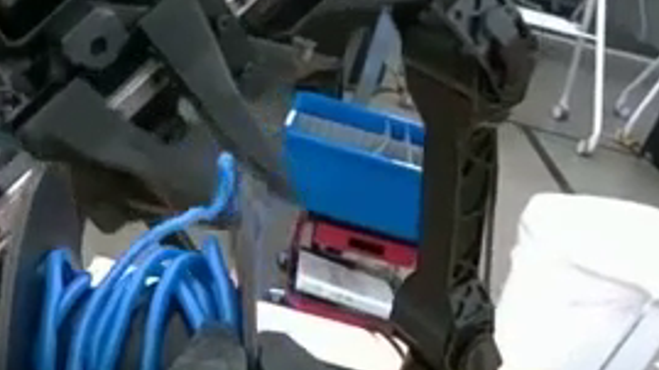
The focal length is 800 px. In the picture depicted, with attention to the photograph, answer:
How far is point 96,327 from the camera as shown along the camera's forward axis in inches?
4.16

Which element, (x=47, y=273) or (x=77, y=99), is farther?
(x=77, y=99)

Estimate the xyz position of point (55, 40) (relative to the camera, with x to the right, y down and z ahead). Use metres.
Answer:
(-0.093, -0.049, 0.259)

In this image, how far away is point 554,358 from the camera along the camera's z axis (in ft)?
6.369

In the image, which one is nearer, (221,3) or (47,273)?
(47,273)

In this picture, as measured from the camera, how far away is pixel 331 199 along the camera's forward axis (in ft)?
7.073

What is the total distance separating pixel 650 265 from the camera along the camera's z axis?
1851 mm

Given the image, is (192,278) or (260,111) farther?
(260,111)

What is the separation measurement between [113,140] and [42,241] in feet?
0.443

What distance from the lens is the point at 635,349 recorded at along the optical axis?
6.416 ft

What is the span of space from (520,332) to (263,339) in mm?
1944

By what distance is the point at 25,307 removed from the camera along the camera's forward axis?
0.338 feet

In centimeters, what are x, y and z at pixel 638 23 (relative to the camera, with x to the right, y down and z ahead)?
(176.9, -94.3, 515.0)

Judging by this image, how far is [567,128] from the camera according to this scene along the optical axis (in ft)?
16.716

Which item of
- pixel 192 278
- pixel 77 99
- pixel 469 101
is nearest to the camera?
pixel 192 278

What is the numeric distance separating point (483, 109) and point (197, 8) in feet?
1.082

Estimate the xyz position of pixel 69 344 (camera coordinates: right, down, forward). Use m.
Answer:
(-0.036, 0.022, 0.105)

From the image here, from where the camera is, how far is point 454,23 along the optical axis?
0.502m

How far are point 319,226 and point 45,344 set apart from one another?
85.50 inches

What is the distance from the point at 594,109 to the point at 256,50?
16.210 ft

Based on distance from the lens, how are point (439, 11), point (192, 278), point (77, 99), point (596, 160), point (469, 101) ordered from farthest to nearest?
point (596, 160) → point (469, 101) → point (439, 11) → point (77, 99) → point (192, 278)

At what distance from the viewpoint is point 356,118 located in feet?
7.790

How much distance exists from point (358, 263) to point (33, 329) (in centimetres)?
225.9
